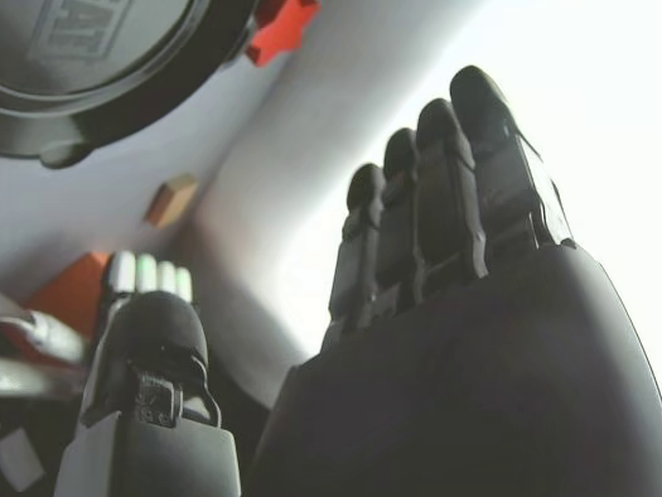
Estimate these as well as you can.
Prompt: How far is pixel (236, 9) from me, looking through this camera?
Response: 23.9 centimetres

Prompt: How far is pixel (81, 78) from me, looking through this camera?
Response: 21.9 centimetres

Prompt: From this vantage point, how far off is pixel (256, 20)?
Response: 27.5 centimetres

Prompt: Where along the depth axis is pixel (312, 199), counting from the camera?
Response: 43.6 centimetres

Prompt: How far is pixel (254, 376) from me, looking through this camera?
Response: 61.8 centimetres

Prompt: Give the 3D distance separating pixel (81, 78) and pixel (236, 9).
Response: 8.9 centimetres

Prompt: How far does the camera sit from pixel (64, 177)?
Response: 28.6 centimetres

